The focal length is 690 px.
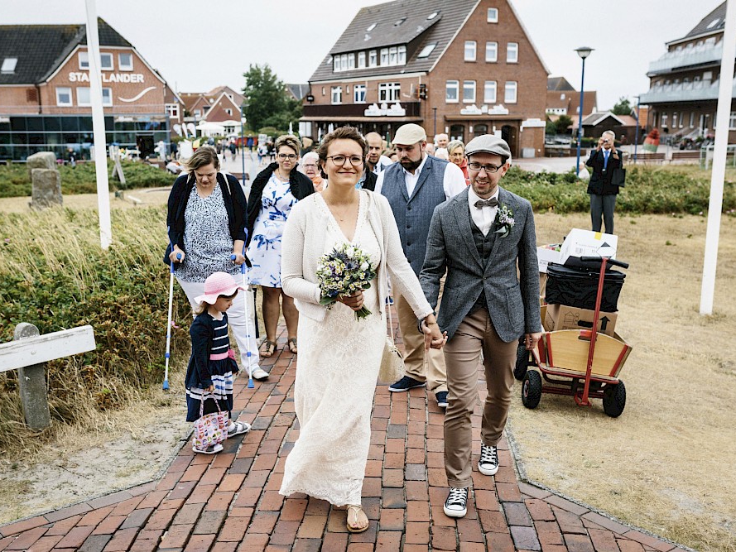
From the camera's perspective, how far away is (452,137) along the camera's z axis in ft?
155

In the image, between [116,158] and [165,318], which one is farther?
[116,158]

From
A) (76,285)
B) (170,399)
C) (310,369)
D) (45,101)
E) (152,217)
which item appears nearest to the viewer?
(310,369)

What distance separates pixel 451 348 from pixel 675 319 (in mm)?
5507

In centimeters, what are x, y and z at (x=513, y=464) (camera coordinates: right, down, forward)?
(96, 125, 460)

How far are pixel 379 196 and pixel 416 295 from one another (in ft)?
1.92

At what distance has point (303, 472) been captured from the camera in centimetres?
387

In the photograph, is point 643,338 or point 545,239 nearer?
point 643,338

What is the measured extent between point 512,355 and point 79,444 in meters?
3.09

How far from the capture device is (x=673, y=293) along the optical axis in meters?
9.69

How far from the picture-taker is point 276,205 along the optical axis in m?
6.36

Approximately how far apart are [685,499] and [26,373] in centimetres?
443

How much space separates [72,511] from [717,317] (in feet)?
24.8

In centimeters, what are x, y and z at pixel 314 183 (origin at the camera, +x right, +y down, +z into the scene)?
(-56, -97, 722)

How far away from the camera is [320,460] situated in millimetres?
3817

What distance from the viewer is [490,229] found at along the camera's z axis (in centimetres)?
393

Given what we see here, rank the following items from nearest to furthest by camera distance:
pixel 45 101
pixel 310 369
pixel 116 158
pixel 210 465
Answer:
pixel 310 369 → pixel 210 465 → pixel 116 158 → pixel 45 101

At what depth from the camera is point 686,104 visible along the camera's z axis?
59.7 metres

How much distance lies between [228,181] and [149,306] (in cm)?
185

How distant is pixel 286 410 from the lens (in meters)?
5.41

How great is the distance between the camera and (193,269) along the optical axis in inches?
220

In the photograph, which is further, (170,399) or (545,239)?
(545,239)

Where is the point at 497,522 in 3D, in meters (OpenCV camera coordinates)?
(0.72, 1.37, 3.87)
